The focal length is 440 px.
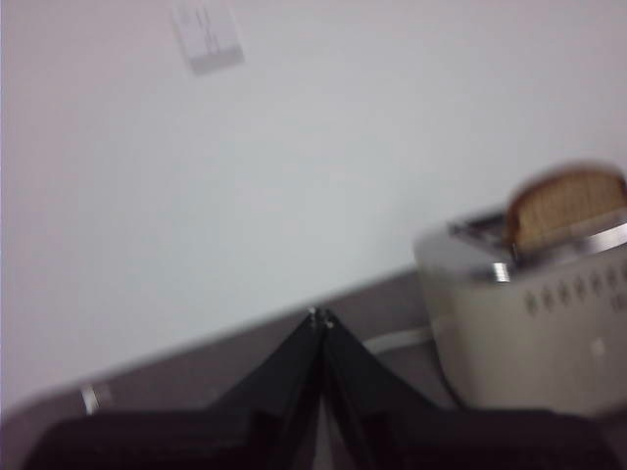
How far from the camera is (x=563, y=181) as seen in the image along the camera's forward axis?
34.9 cm

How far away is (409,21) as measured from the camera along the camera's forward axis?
2.549 feet

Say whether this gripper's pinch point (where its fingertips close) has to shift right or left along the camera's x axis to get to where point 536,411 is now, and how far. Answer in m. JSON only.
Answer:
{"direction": "right", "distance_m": 0.028}

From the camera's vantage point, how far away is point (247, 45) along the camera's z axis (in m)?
0.752

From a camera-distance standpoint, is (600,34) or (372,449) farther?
(600,34)

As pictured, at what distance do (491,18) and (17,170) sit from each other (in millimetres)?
852

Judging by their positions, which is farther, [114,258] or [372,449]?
[114,258]

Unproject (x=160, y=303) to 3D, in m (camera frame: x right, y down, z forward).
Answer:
(-0.286, 0.120, 0.794)

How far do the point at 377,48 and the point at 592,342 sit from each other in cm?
60.3

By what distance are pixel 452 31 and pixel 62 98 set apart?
67.1 cm

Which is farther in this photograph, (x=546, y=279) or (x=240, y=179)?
(x=240, y=179)

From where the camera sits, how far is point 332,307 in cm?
78.5

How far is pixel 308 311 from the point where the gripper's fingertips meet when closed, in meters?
0.676

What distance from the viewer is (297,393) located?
86 mm

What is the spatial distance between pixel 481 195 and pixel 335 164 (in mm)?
289

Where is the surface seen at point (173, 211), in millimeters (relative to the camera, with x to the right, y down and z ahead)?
(-256, -41, 776)

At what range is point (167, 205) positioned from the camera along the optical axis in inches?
30.41

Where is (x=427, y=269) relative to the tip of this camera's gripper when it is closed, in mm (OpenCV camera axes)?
(99, 5, 279)

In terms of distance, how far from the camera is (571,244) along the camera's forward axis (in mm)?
352

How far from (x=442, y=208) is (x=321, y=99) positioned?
301mm

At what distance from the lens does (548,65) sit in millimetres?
819

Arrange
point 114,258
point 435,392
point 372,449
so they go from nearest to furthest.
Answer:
point 372,449, point 435,392, point 114,258

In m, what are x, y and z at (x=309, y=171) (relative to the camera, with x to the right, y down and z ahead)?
(-0.021, -0.114, 0.794)

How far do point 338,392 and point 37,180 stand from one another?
2.682 feet

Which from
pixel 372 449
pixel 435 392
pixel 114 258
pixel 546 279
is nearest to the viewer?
pixel 372 449

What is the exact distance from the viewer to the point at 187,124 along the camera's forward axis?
759mm

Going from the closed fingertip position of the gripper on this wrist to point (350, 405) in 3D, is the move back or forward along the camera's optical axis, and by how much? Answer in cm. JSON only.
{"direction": "back", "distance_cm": 5.1}
